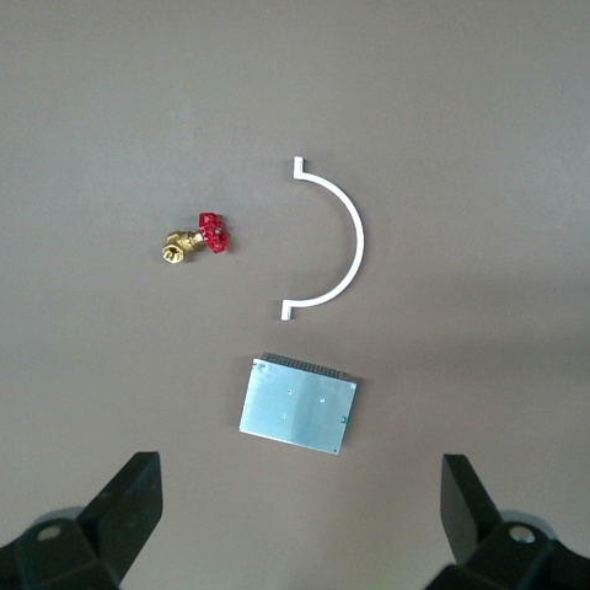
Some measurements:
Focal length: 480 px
the grey metal box at [298, 422] camera distance: 23.5 inches
gripper advance to level with the white curved bracket at [360, 240]: 16.5 inches
the white curved bracket at [360, 240] left/right from fingers: 1.8 inches to the right
